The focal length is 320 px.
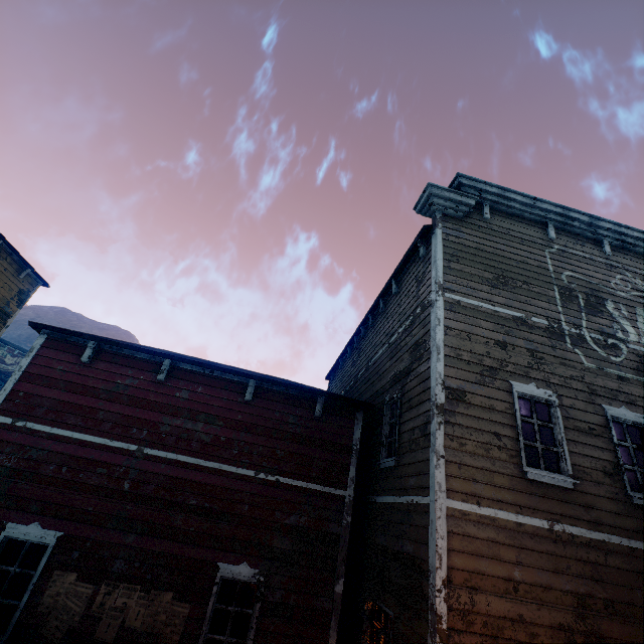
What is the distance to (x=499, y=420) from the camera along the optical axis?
19.1ft

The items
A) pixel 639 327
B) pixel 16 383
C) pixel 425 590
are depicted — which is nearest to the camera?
pixel 425 590

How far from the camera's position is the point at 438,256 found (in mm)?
7473

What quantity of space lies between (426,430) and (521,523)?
6.24 feet

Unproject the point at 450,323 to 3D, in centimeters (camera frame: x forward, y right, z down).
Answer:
(664, 264, 3)

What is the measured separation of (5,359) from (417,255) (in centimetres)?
4814

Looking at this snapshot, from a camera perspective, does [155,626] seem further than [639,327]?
No

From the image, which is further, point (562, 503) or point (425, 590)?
point (562, 503)

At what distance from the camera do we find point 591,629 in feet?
14.9

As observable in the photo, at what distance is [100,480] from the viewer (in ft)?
21.7

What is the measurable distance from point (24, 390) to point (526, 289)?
11609 millimetres

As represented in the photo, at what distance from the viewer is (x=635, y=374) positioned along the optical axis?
275 inches

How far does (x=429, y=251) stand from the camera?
26.2ft

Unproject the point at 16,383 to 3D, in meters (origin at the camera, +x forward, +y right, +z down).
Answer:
(7.14, -6.77, 1.37)

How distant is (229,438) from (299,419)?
5.52ft

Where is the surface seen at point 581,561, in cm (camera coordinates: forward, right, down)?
(496, 400, 370)

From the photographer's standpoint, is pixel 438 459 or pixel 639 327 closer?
pixel 438 459

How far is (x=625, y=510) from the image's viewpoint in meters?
5.48

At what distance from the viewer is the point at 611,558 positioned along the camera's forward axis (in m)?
5.07

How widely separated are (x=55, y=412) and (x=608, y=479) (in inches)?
433

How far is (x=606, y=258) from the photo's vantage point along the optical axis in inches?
345

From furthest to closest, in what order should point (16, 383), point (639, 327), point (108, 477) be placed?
1. point (639, 327)
2. point (16, 383)
3. point (108, 477)

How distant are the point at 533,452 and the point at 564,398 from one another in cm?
130
